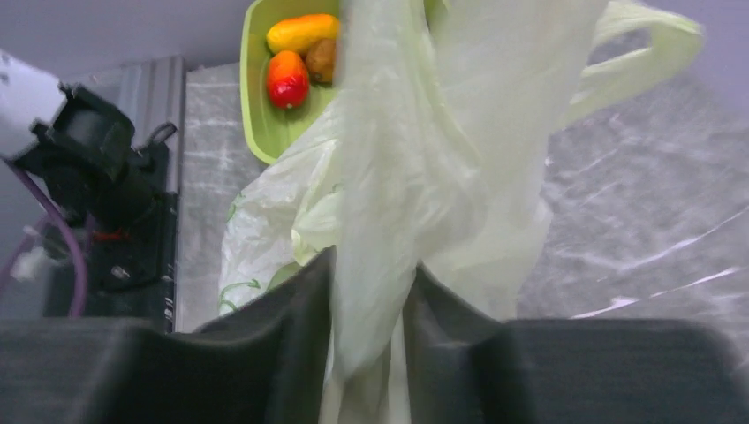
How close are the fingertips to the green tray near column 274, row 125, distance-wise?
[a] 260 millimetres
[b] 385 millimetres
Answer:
b
